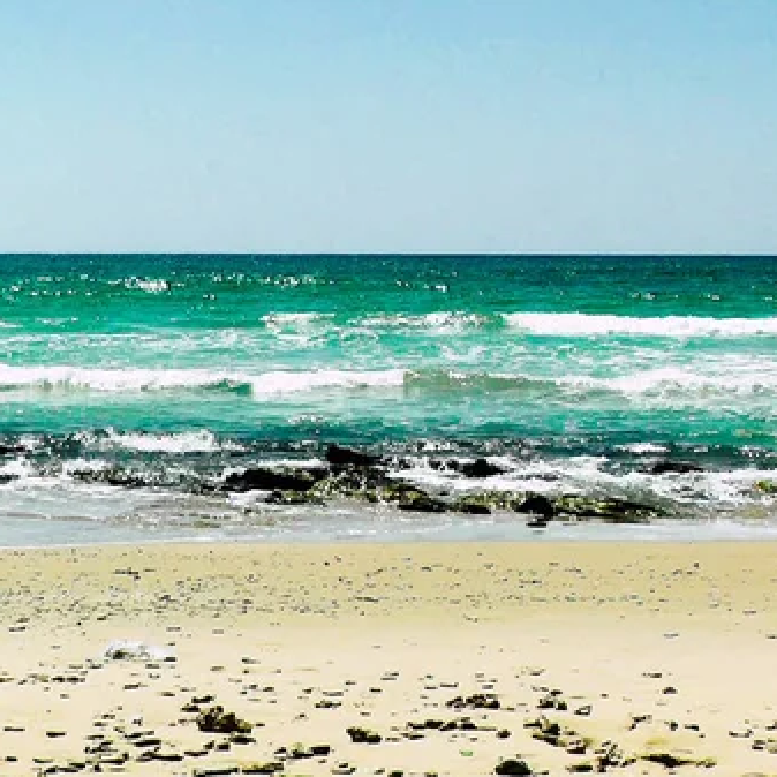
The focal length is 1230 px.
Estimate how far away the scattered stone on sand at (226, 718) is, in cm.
496.5
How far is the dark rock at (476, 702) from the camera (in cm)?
539.5
